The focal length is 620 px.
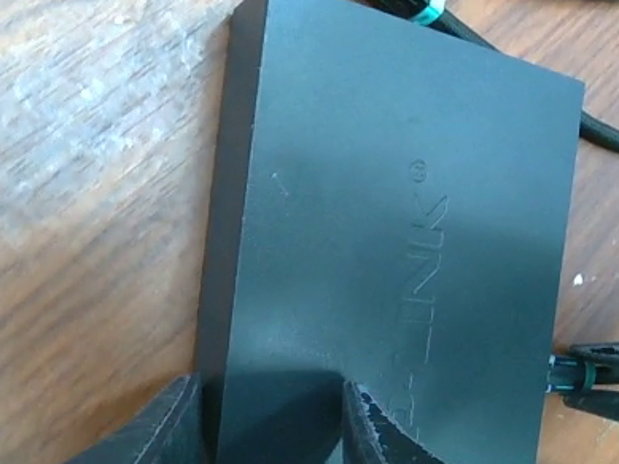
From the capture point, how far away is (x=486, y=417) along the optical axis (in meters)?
0.167

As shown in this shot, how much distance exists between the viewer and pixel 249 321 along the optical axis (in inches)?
5.39

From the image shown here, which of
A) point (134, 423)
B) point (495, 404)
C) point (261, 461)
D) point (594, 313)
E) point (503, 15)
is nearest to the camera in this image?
point (134, 423)

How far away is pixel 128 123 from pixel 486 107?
9.1 cm

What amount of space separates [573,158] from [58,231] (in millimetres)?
140

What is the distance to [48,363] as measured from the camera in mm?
142

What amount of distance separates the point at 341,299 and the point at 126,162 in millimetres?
61

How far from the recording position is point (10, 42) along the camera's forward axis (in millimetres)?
140

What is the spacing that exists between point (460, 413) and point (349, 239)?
59 millimetres

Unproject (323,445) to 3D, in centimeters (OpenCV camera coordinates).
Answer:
(0.3, 5.1, 14.5)

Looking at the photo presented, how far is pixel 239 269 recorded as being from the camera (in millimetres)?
136

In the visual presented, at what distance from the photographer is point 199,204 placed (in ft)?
0.518

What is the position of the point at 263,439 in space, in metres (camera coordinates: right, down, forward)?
(-0.011, 0.048, 0.138)

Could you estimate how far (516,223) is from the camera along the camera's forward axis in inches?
6.70

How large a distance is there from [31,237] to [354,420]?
0.084m

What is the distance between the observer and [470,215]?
0.163 meters

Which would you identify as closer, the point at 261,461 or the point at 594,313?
the point at 261,461

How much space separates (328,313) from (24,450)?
7.8 centimetres

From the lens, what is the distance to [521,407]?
0.173 metres

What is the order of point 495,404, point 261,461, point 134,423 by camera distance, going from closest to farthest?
point 134,423, point 261,461, point 495,404

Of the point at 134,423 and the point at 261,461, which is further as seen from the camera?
the point at 261,461

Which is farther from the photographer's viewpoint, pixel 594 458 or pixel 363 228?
pixel 594 458

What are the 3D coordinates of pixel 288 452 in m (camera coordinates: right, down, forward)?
(-0.005, 0.052, 0.141)
